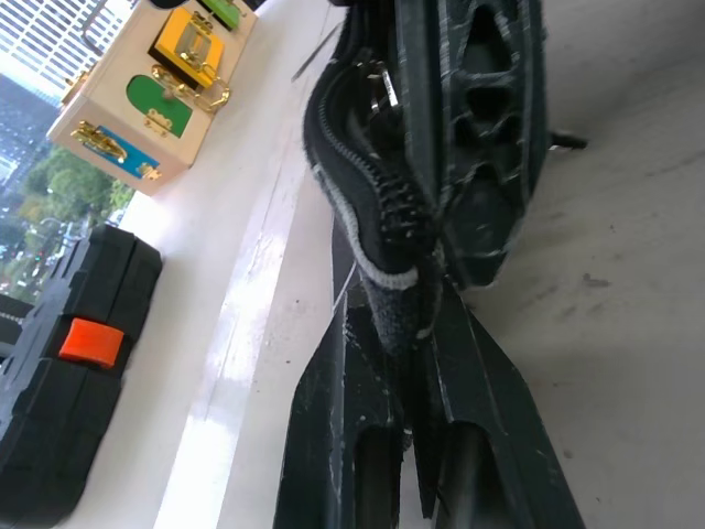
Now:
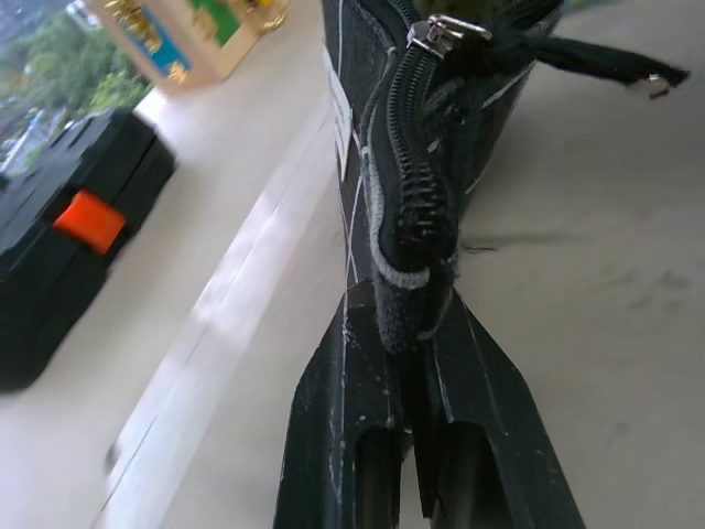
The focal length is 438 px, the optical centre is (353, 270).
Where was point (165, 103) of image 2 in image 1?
[148, 201]
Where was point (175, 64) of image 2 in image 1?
[144, 165]
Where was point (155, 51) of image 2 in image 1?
[123, 160]
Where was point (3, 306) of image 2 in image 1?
[28, 447]
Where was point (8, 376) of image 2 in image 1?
[49, 509]
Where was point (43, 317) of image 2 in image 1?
[68, 445]
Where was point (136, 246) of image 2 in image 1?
[141, 350]
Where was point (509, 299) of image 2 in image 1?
hidden
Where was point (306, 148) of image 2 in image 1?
[264, 215]
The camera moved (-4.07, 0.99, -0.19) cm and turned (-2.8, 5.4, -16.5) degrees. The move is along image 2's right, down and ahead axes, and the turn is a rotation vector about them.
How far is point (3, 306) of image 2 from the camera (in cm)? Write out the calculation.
Same point in image 1: (28, 447)
Lens distortion: small
With the camera's turn undone = (28, 447) rotated by (2.8, -5.4, 16.5) degrees = (-73, 325)
Disparity in x = -73 - 3 = -76 px
Pixels from centre = -73 - 353 = -426 px
Depth = (focal length · move right - pixels from centre · move ahead) / disparity = (438 · (-4.07) - (-426) · (-0.19)) / (-76) = (-1782.66 - 80.94) / (-76) = -1863.6 / (-76) = 24.5 cm
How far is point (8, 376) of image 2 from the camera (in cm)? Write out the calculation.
Same point in image 1: (49, 509)
Lens distortion: small
With the camera's turn undone = (49, 509) rotated by (2.8, -5.4, 16.5) degrees = (-66, 393)
Disparity in x = -66 - 8 = -74 px
Pixels from centre = -66 - 353 = -419 px
Depth = (focal length · move right - pixels from centre · move ahead) / disparity = (438 · (-4.07) - (-419) · (-0.19)) / (-74) = (-1782.66 - 79.61) / (-74) = -1862.27 / (-74) = 25.2 cm
